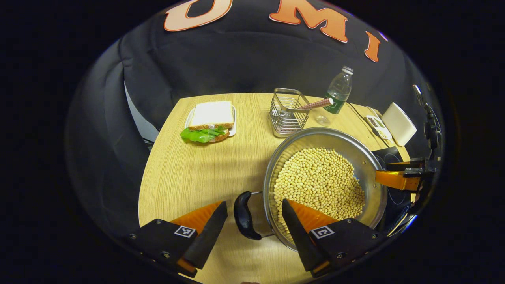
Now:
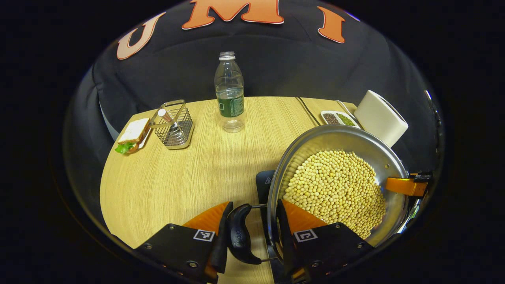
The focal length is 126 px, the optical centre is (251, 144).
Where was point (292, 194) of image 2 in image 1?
[281, 184]
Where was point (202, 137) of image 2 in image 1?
hidden
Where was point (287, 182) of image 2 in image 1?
[277, 174]
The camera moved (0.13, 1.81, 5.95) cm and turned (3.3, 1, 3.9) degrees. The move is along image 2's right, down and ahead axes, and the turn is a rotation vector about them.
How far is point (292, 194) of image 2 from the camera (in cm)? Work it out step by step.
Match in image 1: (281, 184)
Lens distortion: too large to triangulate
Estimated depth: about 16.9 cm
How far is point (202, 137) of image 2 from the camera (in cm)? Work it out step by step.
Match in image 1: hidden, so can't triangulate
Estimated depth: about 31.1 cm
